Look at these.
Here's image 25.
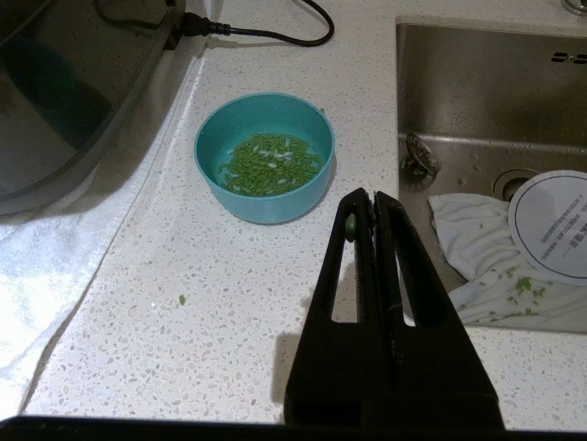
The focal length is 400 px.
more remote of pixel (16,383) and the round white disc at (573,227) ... The round white disc at (573,227)
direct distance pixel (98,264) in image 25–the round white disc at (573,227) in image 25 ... 0.597 m
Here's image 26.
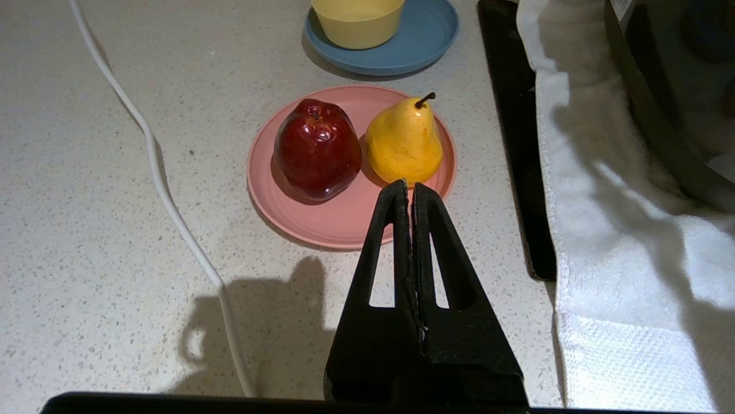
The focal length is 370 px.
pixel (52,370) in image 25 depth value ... 0.294 m
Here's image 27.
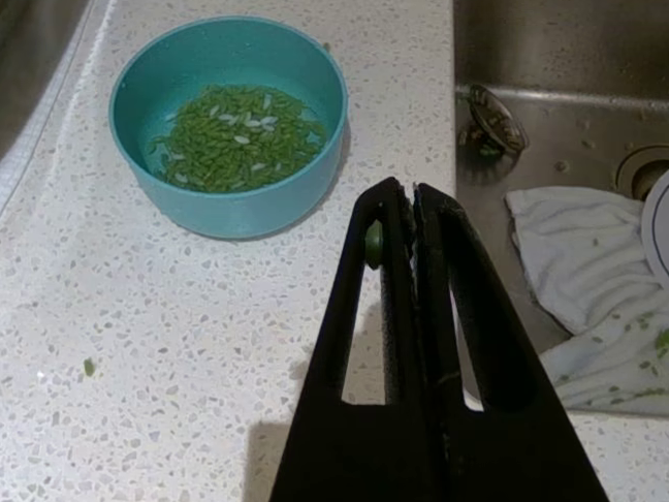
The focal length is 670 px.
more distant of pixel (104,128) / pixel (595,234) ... Pixel (595,234)
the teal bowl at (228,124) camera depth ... 0.360 m
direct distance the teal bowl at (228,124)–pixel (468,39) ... 0.345 m
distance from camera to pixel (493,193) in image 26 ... 0.378 m
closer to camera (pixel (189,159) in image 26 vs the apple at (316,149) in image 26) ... The apple at (316,149) in image 26
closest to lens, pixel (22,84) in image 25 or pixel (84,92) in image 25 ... Pixel (22,84) in image 25
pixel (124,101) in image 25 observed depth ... 0.333 m
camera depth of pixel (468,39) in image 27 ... 0.621 m
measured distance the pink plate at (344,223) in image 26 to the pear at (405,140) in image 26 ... 0.095 m
